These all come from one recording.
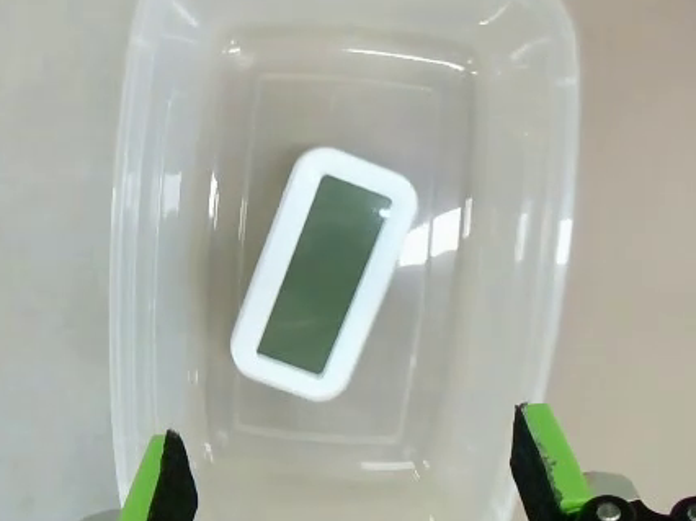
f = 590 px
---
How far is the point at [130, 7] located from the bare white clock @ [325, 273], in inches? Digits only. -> 8.5
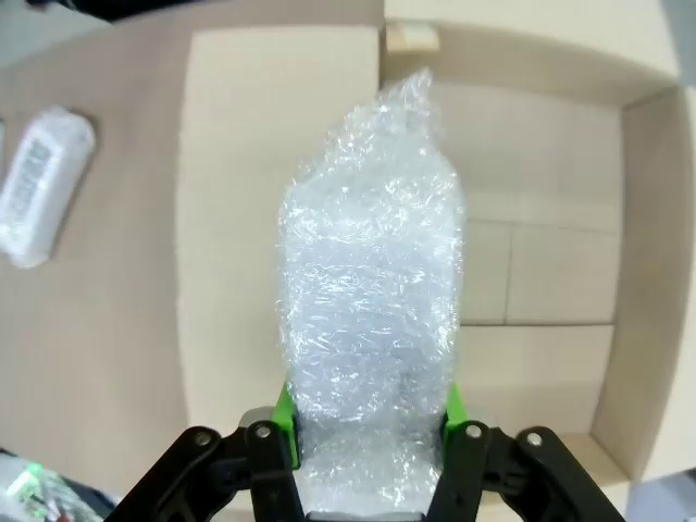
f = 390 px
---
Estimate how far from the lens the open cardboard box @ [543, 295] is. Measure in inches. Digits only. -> 13.3
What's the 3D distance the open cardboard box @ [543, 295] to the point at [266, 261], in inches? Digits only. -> 10.0
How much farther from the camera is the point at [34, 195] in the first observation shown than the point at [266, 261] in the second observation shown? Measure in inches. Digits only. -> 5.0
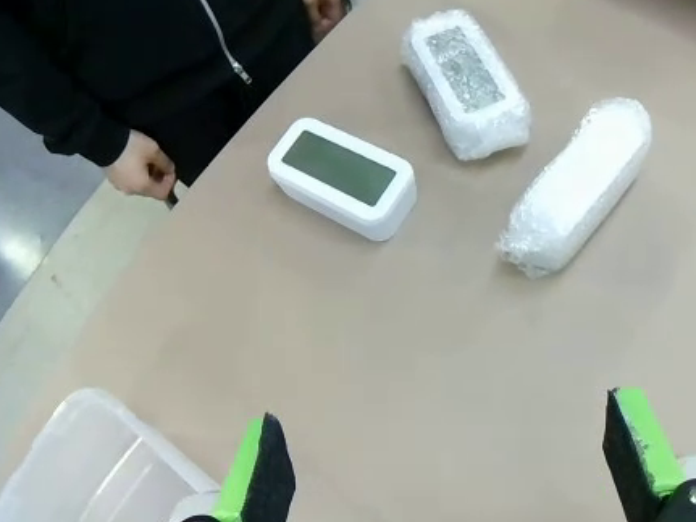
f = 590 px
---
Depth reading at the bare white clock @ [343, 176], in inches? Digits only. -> 20.7
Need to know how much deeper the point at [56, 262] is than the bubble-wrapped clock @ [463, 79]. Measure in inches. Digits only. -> 47.0
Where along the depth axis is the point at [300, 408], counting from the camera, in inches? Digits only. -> 19.7
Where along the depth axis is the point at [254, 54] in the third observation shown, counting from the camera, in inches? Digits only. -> 28.2
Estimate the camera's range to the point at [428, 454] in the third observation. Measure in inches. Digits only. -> 18.2
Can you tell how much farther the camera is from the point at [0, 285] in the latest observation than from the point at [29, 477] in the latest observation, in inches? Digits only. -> 52.4
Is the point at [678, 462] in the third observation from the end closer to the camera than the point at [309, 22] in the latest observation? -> Yes
